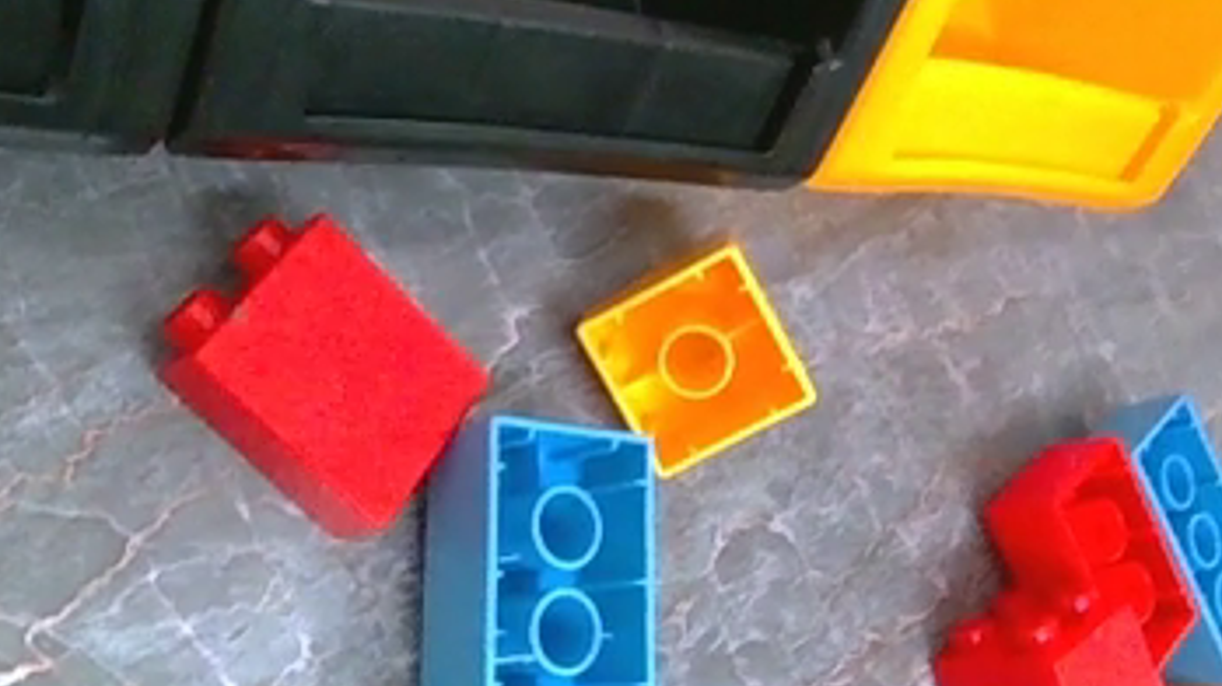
**Question:** Swiping on a touchscreen showing this image from the red brick located at [327, 365] straight over to the long blue brick located at [544, 635], would the swipe go left or right?
**Answer:** Right

**Question:** Suppose a robot labels objects in order along a horizontal pass, and the long blue brick located at [544, 635] gets a later label than the red brick located at [327, 365]. Did it start at the left or right?
**Answer:** Left

**Question:** If the image were displayed upside down on a monitor, which of the red brick located at [327, 365] or the long blue brick located at [544, 635] would a viewer see further down the screen?
**Answer:** The red brick

